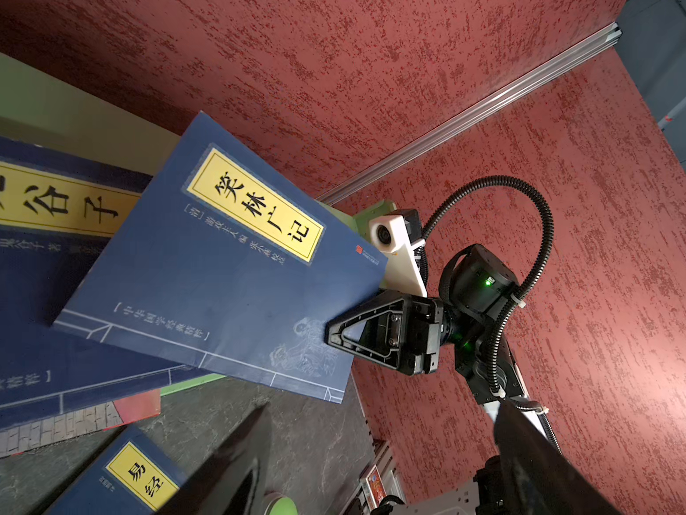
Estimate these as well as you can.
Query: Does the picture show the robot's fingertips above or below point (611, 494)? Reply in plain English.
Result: The robot's fingertips appear above point (611, 494) in the picture.
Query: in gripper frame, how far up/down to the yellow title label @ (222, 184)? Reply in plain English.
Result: Move 1.5 inches up.
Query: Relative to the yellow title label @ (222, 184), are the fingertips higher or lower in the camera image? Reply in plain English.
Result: In the camera image, the fingertips appear lower than the yellow title label @ (222, 184).
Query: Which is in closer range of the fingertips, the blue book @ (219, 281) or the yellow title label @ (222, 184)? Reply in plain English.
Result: the blue book
